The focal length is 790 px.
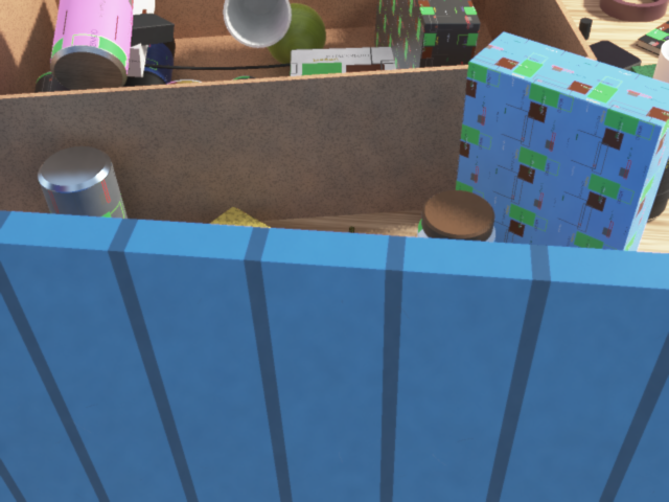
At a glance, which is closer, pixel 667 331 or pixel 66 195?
pixel 667 331

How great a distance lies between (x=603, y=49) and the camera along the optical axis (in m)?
1.055

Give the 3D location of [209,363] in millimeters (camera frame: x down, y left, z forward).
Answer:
(53, 59, 375)

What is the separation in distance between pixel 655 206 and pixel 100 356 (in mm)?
621

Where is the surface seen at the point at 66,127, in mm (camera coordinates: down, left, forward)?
(-116, 251, 743)

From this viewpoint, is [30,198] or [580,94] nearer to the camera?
[580,94]

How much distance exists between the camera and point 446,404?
374 millimetres

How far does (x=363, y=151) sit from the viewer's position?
78.8 cm

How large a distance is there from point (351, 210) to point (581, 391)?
1.663ft

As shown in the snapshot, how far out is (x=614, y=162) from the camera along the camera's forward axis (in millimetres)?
614

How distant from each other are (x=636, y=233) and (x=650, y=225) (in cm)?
16.0

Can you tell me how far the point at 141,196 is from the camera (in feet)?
2.647

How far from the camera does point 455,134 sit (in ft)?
2.566

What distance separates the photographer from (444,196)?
0.636 m

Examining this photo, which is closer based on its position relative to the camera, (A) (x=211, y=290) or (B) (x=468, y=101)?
(A) (x=211, y=290)

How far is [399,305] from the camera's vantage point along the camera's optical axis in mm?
330

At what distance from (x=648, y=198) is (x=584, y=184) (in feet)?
0.189
